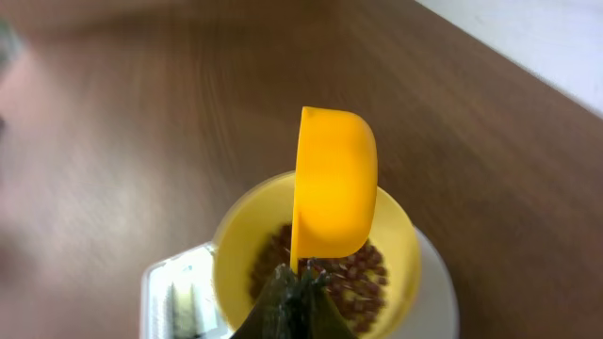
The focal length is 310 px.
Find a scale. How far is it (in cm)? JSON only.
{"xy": [179, 312], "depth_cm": 22.7}
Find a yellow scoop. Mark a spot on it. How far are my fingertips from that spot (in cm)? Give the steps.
Where the fingertips would meet: pixel (298, 281), depth ≈ 9.5 cm
Yellow scoop: pixel (335, 168), depth ≈ 10.7 cm
Forward = object depth - fingertip depth = 10.7 - 9.5 = 1.2 cm
Right of the fingertips ≈ 1.3 cm
Down from the fingertips ≈ -3.5 cm
Straight-line distance = √(forward² + right² + down²) = √(1.2² + 1.3² + (-3.5)²) = 3.9 cm
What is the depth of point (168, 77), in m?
0.50
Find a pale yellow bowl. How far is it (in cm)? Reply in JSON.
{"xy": [260, 212], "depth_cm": 21.5}
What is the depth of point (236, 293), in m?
0.18
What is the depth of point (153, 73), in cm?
51.5
